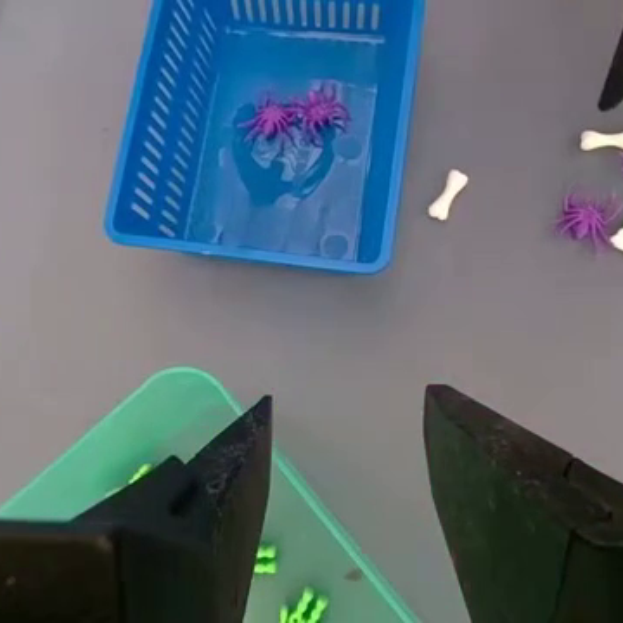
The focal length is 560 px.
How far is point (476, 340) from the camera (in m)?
0.251
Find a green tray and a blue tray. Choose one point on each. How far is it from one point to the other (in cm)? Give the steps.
Green tray: pixel (158, 431), depth ≈ 25.4 cm
Blue tray: pixel (158, 165), depth ≈ 24.6 cm
Gap across the image ≈ 11.9 cm
Depth gap = 25.4 - 24.6 = 0.8 cm
Straight-line distance = sqrt(gap across the image^2 + depth gap^2) = sqrt(11.9^2 + 0.8^2) = 11.9 cm
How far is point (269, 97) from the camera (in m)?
0.281
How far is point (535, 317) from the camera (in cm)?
25.0
